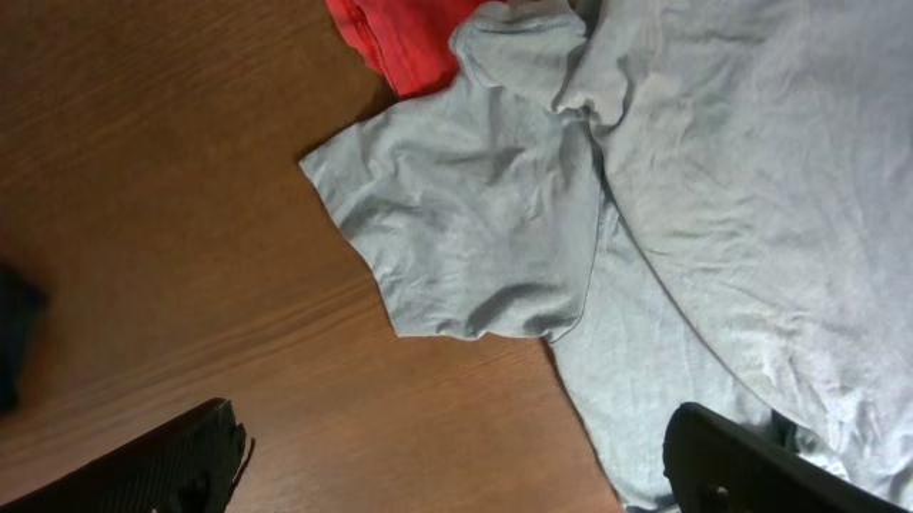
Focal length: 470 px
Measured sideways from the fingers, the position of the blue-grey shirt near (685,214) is 5.8 inches to the right.
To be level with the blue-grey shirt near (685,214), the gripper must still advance 8.2 inches.
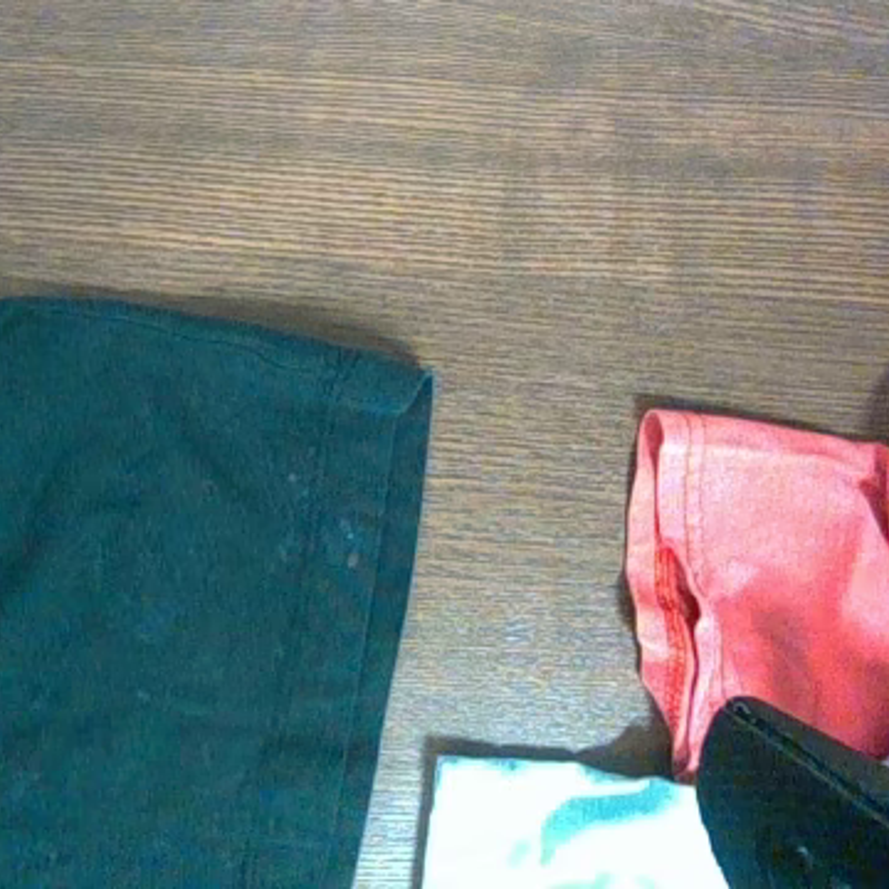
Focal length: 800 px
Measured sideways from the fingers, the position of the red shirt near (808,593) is 6.1 inches to the right.
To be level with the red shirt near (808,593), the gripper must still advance 5.7 inches.
